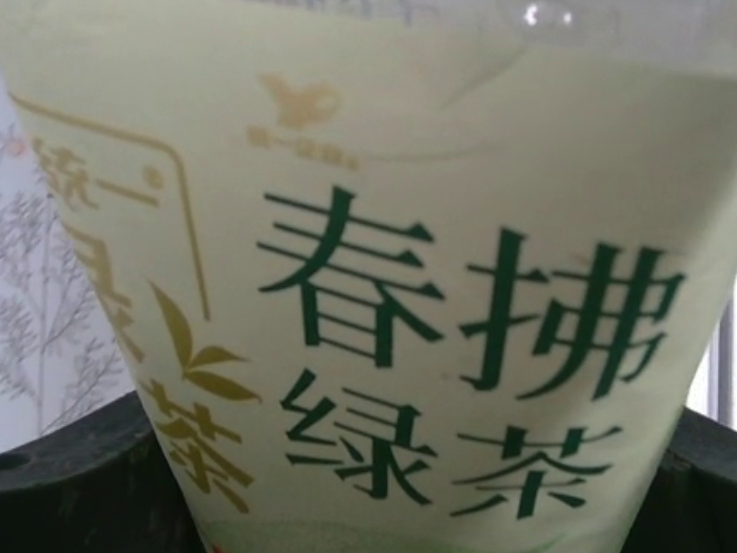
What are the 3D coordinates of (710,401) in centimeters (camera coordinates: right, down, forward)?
(14.3, 5.2, 27.5)

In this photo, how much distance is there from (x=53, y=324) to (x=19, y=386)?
0.109 feet

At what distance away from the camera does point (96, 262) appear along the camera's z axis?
64mm

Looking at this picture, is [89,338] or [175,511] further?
[89,338]

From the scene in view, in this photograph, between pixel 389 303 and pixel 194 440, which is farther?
pixel 194 440

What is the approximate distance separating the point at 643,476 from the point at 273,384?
0.137 ft

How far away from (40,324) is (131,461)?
0.274m

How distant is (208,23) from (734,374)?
286mm

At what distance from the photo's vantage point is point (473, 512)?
6.6 cm

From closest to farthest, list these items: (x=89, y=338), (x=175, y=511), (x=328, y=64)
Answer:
(x=328, y=64)
(x=175, y=511)
(x=89, y=338)

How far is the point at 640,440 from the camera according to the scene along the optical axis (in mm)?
65

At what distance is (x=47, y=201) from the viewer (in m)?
0.325

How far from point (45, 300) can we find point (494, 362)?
0.313 meters

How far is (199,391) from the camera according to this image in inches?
2.66

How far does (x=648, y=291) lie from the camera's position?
0.169 ft

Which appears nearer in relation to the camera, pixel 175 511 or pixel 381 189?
pixel 381 189

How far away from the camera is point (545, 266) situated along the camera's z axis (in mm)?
50

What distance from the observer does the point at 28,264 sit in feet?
1.065

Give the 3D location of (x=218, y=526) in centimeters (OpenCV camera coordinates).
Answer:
(-1.8, 3.0, 8.2)

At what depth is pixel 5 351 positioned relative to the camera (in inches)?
12.76

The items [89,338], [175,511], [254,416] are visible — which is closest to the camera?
[254,416]

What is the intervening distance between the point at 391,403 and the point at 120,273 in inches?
1.09

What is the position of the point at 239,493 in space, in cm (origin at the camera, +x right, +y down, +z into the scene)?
(-1.4, 2.4, 7.4)
